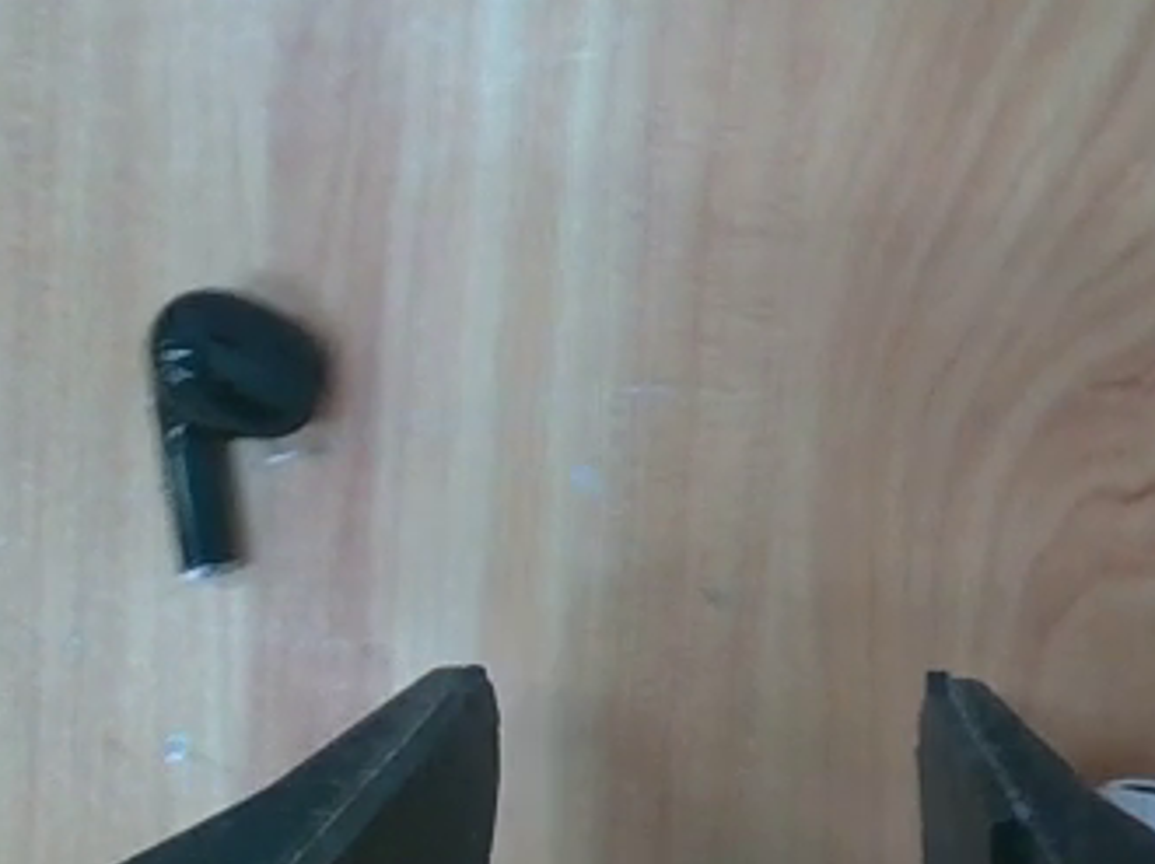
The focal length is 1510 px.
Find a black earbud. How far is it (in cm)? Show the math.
Pixel: (236, 358)
Edges: (163, 438), (312, 418)
Size in pixels = sqrt((312 - 163)^2 + (438 - 418)^2) = 150 px
Real size: about 1.7 cm
Depth = focal length * real size / size in pixels = 1510 * 1.7 / 150 = 17.1 cm
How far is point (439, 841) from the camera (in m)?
0.125
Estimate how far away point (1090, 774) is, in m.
0.167
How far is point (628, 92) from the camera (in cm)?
16.1
